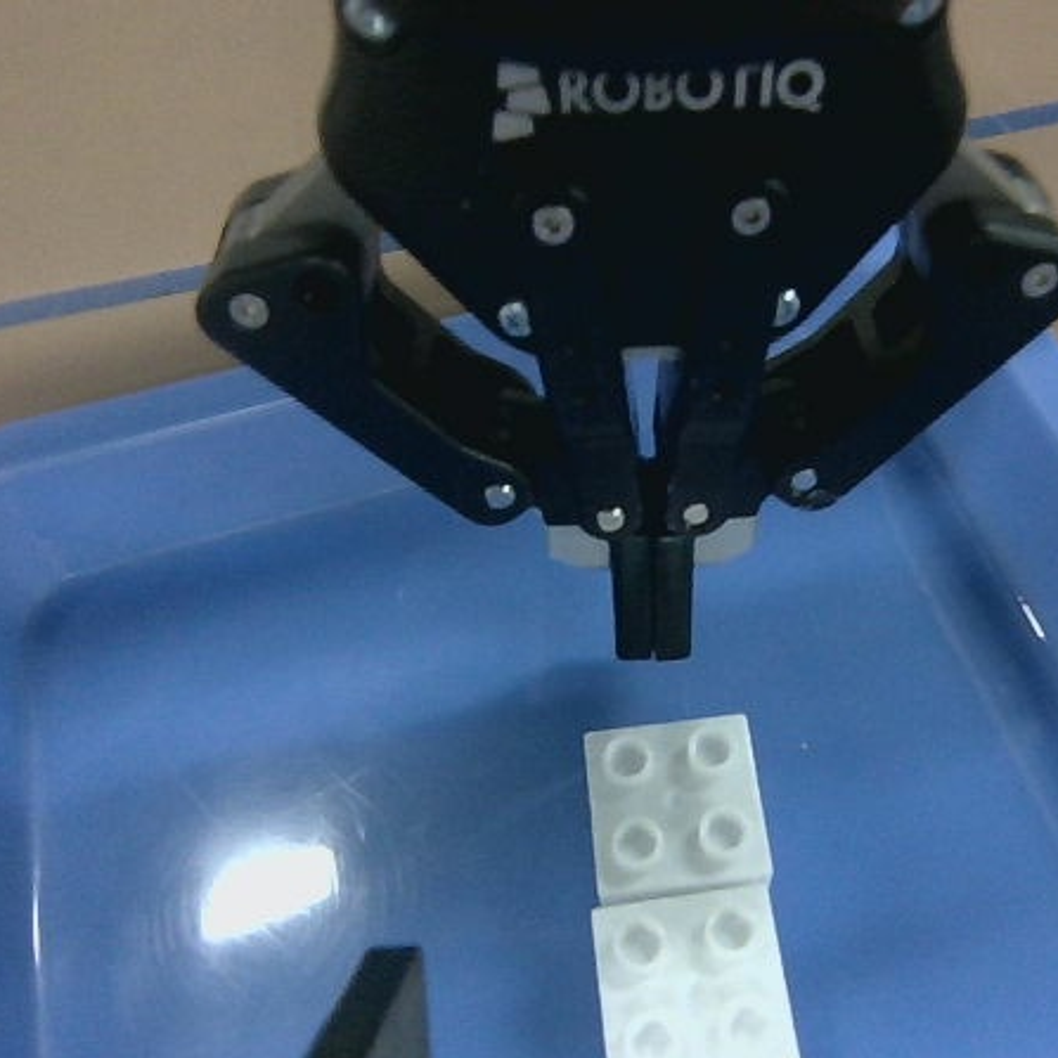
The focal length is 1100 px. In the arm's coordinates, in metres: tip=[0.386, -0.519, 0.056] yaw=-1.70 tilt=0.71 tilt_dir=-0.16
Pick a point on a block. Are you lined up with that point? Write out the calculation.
Block: at (697, 1016)
Going straight down, the gripper lands at: (738, 1020)
Offset right in the image ≈ -0.007 m
Offset up in the image ≈ 0.000 m
Image right, in the arm's axes = (cos(yaw), sin(yaw)) = (cos(-1.70), sin(-1.70)) = (-0.129, -0.992)
Image up, in the arm's axes = (-sin(yaw), cos(yaw)) = (0.992, -0.129)
Move = offset right × image right + offset up × image up = -0.007 × (-0.129, -0.992) + 0.000 × (0.992, -0.129) = (0.001, 0.007) m
Target = tip + move = (0.386, -0.519) + (0.001, 0.007) = (0.387, -0.512) m
Length of the move = √(0.001² + 0.007²) = 0.007 m
Lined up (within 0.02 m)? 0.007 < 0.02, so yes
